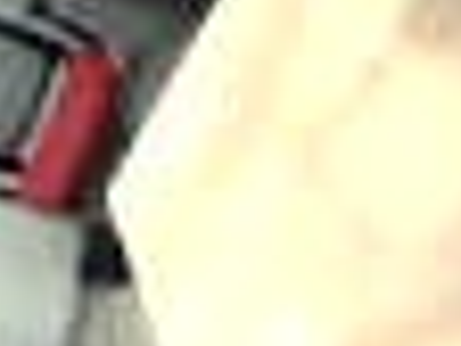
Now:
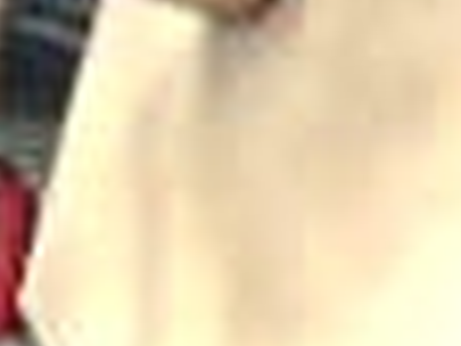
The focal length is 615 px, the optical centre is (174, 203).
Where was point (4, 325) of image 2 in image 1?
[60, 200]
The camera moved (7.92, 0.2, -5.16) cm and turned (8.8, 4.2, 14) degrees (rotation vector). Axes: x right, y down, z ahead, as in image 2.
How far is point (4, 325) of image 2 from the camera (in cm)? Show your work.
In image 1: (60, 200)
Lens distortion: too large to triangulate
Depth ≈ 184.3 cm
